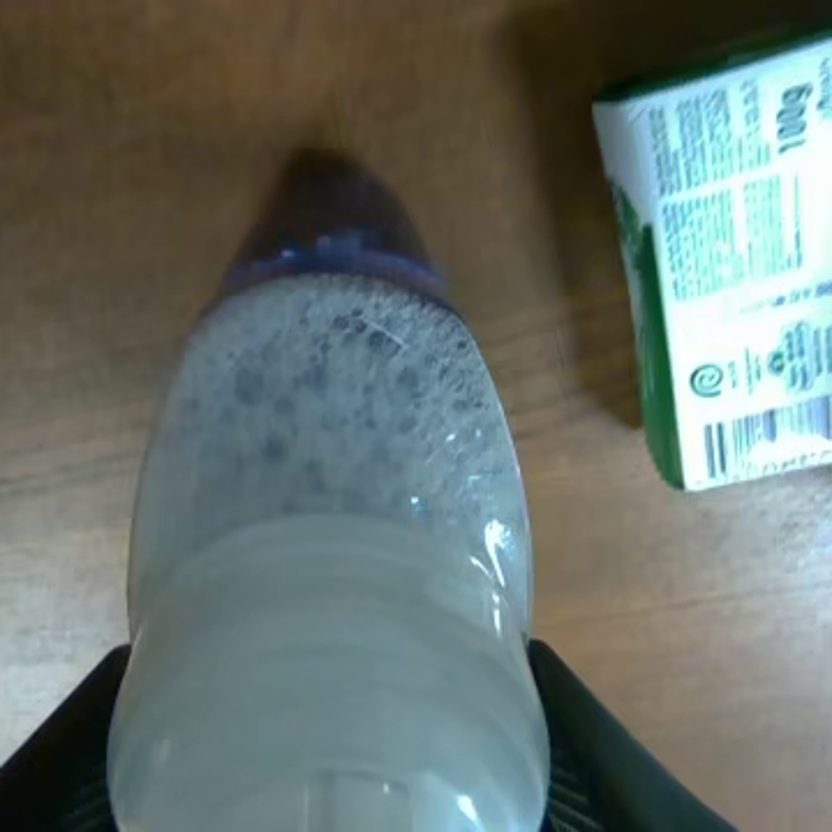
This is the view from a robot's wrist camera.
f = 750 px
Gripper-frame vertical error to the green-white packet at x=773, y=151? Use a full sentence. The up/down move of the end effector in its own frame that lines it up with the green-white packet at x=773, y=151 is 0.06 meters up.
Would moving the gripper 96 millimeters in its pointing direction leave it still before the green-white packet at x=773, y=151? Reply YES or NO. NO
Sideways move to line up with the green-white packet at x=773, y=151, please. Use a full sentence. Taken left-right from the claw, the green-white packet at x=773, y=151 is located 0.08 meters right.
